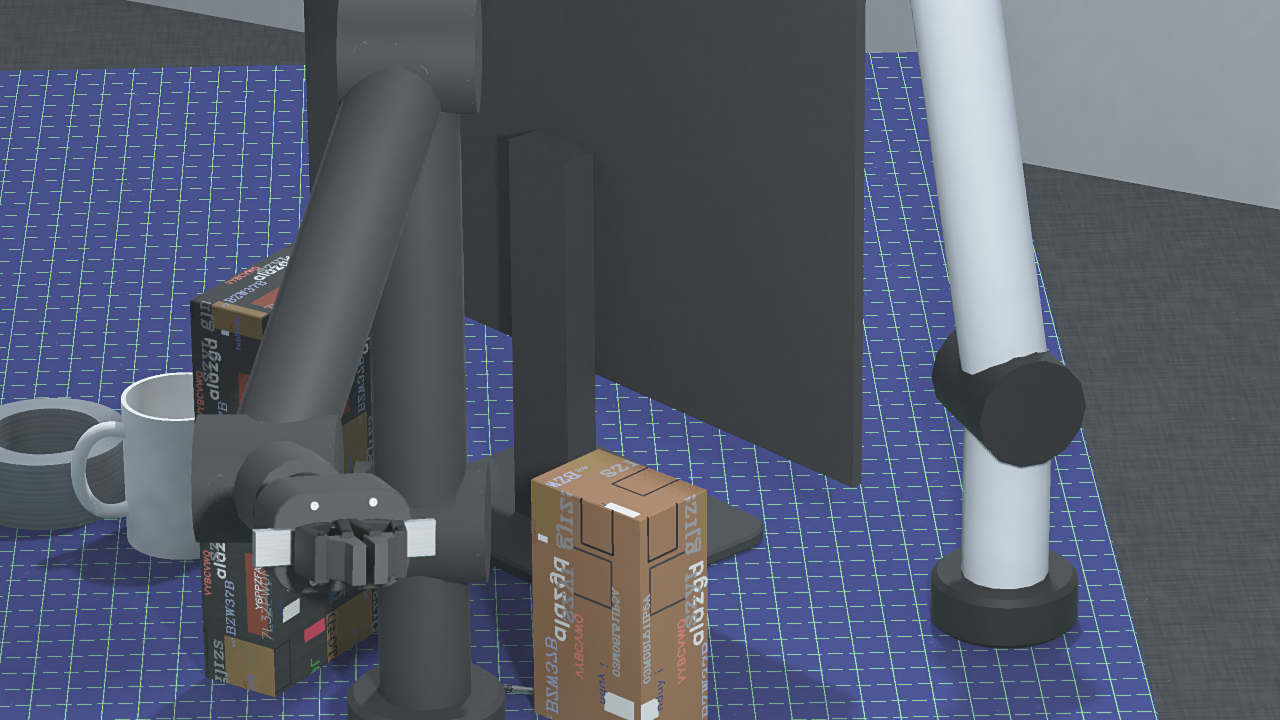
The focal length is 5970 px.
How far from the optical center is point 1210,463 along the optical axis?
6121 millimetres

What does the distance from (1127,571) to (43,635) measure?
7.166ft

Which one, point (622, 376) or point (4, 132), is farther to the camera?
point (4, 132)

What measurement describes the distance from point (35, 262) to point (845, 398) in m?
0.90

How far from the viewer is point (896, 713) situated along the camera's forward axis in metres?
3.77

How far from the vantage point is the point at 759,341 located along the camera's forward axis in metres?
3.83

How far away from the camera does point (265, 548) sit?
10.817ft

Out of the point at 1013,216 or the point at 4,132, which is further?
the point at 4,132

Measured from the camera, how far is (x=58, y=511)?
4029mm

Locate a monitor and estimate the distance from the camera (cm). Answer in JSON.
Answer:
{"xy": [660, 226], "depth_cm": 387.2}

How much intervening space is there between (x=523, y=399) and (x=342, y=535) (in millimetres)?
719

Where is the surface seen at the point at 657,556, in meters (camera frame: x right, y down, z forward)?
(0.011, 0.121, 3.678)

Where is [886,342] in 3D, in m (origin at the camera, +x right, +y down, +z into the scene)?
(0.178, -0.013, 4.314)

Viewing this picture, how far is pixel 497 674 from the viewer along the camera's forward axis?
3.83 metres

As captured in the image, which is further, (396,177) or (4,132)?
(4,132)

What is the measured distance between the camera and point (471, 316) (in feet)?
13.29

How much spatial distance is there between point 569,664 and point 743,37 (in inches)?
16.11

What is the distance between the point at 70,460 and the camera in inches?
158.29
